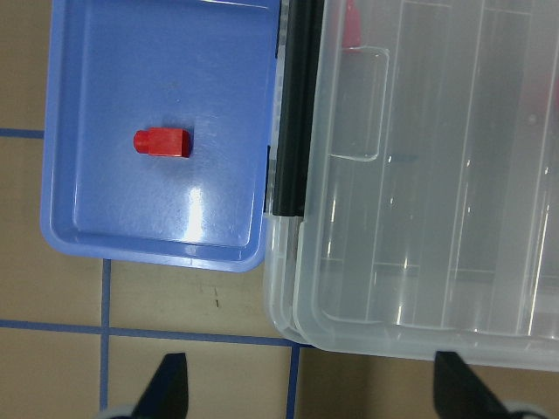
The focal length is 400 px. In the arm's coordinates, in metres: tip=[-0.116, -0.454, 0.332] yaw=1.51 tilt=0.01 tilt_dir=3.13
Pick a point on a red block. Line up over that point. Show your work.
Red block: at (162, 141)
Where the gripper would land: (297, 263)
Gap right in the image ≈ -0.146 m
Gap up in the image ≈ 0.109 m
Image right, in the arm's axes = (cos(yaw), sin(yaw)) = (cos(1.51), sin(1.51)) = (0.061, 0.998)
Image up, in the arm's axes = (-sin(yaw), cos(yaw)) = (-0.998, 0.061)
Move = gap right * image right + gap up * image up = -0.146 * (0.061, 0.998) + 0.109 * (-0.998, 0.061) = (-0.118, -0.139) m
Goal = tip + move = (-0.116, -0.454) + (-0.118, -0.139) = (-0.234, -0.593) m
Length of the move = sqrt((-0.118)^2 + (-0.139)^2) = 0.182 m
Lined up before moving (within 0.02 m)? 0.182 >= 0.02, so no
